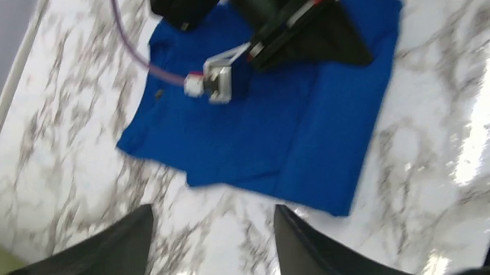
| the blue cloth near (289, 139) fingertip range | 23.9 cm |
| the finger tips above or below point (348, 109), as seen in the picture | below |
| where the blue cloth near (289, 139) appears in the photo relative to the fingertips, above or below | above |
